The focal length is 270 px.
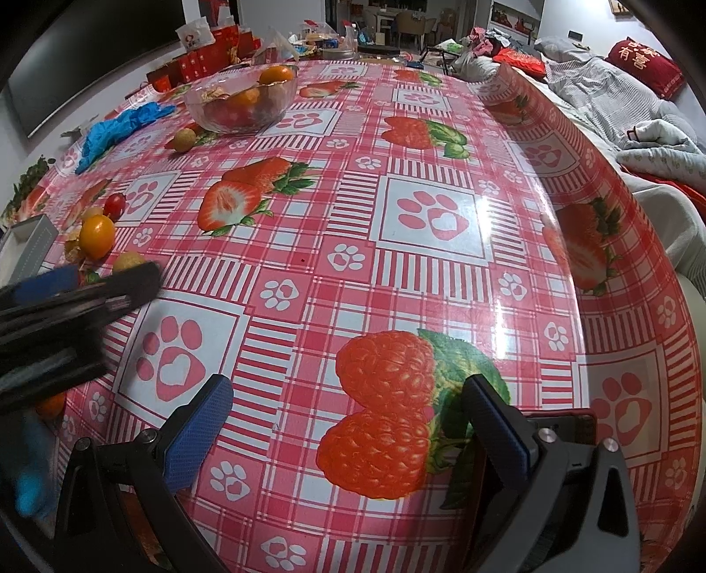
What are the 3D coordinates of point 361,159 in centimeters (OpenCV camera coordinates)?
(1.2, -11.1, 19.1)

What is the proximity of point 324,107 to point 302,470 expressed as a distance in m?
0.325

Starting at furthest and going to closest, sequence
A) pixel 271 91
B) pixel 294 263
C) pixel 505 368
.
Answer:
pixel 271 91 → pixel 294 263 → pixel 505 368

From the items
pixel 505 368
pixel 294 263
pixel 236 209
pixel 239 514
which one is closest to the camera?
pixel 239 514

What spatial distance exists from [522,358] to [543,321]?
3.0 centimetres

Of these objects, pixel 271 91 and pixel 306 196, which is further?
pixel 271 91

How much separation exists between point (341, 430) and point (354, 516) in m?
0.039

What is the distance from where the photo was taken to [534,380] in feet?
0.360

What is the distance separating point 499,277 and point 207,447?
167 millimetres

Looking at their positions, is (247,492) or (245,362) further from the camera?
(245,362)

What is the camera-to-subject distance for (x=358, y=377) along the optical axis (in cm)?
11.5

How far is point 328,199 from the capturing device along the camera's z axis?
167 millimetres

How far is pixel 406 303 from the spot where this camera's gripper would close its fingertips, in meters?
0.046

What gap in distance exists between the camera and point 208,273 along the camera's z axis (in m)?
0.140

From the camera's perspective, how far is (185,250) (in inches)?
5.88

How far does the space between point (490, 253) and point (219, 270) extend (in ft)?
0.526

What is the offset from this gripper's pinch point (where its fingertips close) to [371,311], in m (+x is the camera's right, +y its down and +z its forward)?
(0.011, -0.032, 0.001)

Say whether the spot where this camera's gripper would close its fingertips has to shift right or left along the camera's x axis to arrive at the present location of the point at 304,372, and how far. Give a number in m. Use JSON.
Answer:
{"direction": "left", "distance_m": 0.019}

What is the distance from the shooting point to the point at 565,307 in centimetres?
12.8

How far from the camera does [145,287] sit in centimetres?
9.4

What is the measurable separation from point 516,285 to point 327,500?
0.486 feet

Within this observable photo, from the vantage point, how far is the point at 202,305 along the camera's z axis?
5.13 inches

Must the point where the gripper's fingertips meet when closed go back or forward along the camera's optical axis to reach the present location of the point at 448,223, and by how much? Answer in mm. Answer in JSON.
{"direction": "forward", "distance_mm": 30}

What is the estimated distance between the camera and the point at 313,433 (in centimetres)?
10.3

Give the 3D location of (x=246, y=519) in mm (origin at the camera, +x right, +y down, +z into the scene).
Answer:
(-42, 93, 82)

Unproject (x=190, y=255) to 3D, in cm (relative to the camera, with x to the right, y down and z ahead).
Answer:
(-9.6, -2.8, 14.7)

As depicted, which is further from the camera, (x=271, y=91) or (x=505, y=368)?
(x=271, y=91)
